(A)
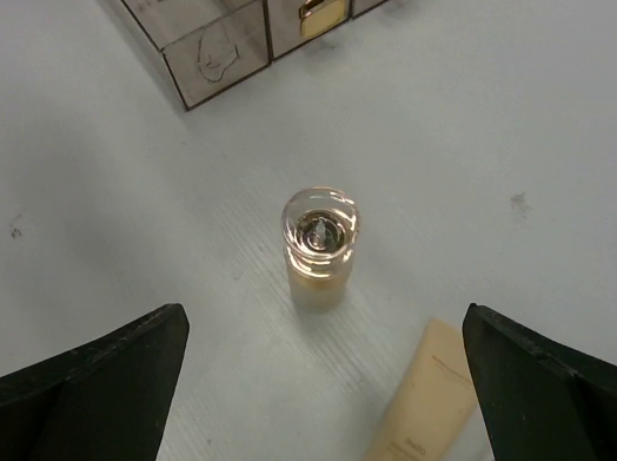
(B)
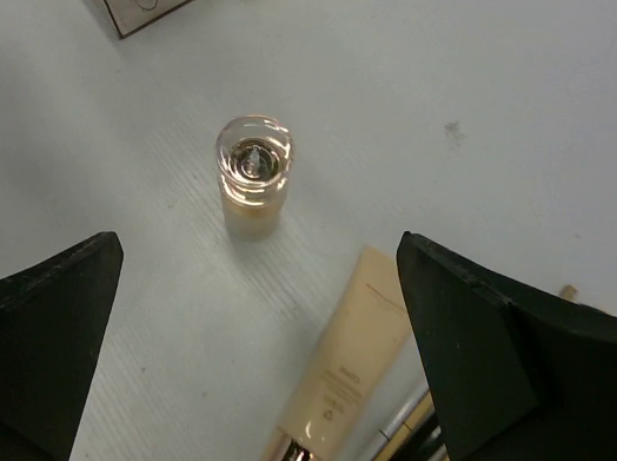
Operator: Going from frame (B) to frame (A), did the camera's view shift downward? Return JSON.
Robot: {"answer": "no"}
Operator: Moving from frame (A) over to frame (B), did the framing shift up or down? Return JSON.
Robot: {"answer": "down"}
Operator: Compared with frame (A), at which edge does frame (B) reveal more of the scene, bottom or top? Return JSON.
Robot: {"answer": "bottom"}
